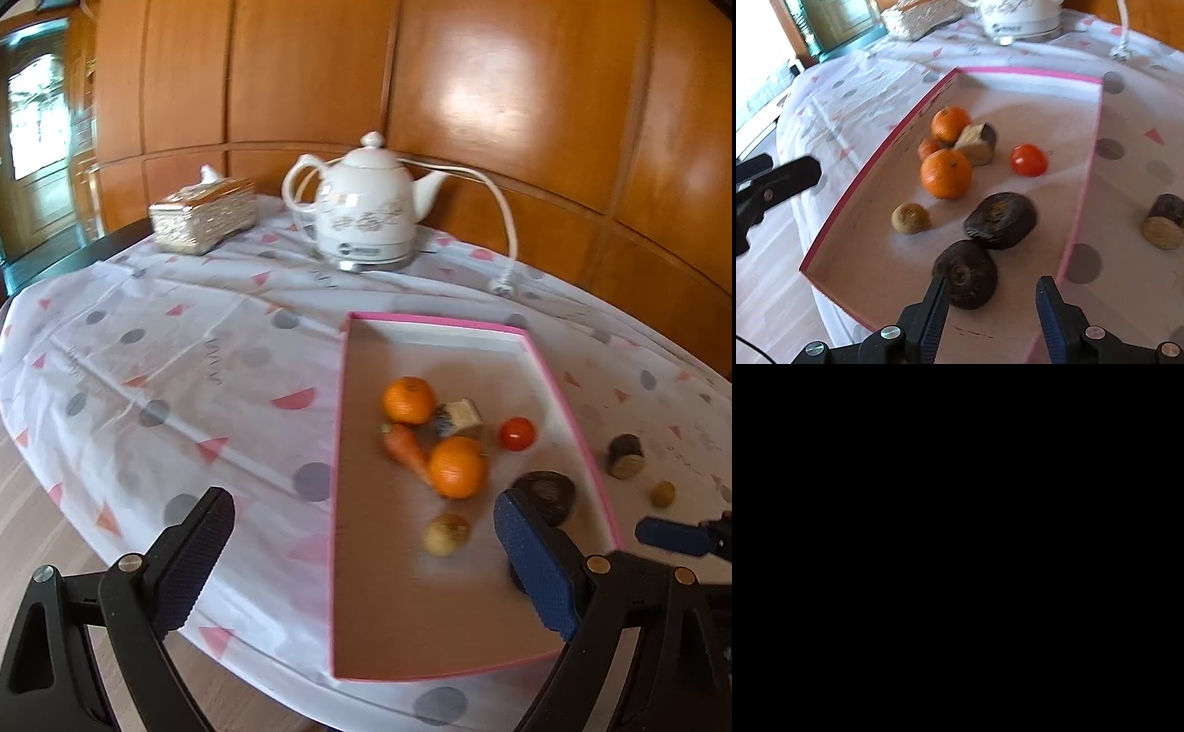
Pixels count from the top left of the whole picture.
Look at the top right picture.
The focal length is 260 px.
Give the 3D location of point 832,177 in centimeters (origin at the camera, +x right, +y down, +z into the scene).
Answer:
(-15.6, -0.8, 29.5)

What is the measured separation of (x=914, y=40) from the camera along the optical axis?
579 millimetres

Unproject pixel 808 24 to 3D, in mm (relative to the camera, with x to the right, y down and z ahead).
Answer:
(-2512, -2602, 3144)

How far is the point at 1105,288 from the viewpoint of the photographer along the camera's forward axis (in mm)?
147

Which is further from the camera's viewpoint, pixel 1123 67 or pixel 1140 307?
pixel 1123 67

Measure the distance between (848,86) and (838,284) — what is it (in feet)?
1.423

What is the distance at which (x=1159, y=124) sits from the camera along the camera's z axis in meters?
0.228

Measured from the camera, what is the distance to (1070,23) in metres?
0.418

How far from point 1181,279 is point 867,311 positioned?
243 millimetres

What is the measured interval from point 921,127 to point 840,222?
5.45 inches

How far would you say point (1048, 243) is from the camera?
175 mm

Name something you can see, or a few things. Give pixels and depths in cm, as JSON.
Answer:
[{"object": "tray", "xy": [877, 256], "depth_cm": 20.6}, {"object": "small brown fruit", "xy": [910, 218], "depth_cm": 19.4}, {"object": "cut stub", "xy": [976, 143], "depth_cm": 21.8}, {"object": "tomato", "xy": [1028, 160], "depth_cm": 20.1}]

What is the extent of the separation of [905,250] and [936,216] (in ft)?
0.122

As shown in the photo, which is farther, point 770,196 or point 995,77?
point 995,77

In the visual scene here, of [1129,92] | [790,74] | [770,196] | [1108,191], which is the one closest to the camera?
[770,196]

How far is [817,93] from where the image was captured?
530mm

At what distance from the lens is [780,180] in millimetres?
108

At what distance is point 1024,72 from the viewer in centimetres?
29.2
